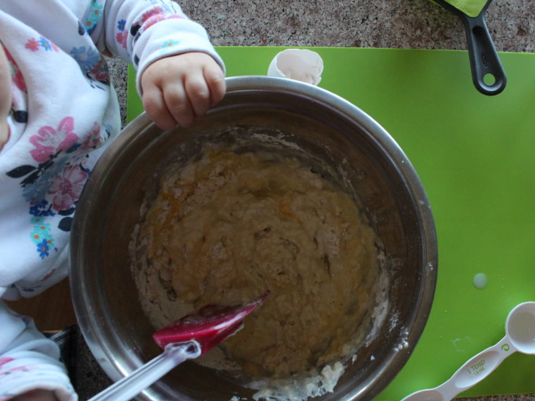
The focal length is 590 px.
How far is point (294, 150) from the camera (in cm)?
44.1
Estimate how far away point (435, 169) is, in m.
0.50
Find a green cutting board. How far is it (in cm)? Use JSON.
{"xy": [466, 192], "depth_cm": 50.1}
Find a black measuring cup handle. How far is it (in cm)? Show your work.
Pixel: (483, 56)
Edge pixels: (468, 16), (494, 95)
Apparent size = sqrt((494 - 468)^2 + (95 - 16)^2) = 83 px
Actual size ≈ 6.7 cm
Depth = focal length * actual size / apparent size = 590 * 6.7 / 83 = 47.6 cm
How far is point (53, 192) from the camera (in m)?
0.41
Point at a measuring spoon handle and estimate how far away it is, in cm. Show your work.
Pixel: (475, 370)
Edge pixels: (442, 395), (510, 343)
Apparent size = sqrt((510 - 442)^2 + (395 - 343)^2) = 86 px
Actual size ≈ 7.1 cm
Depth = focal length * actual size / apparent size = 590 * 7.1 / 86 = 48.7 cm
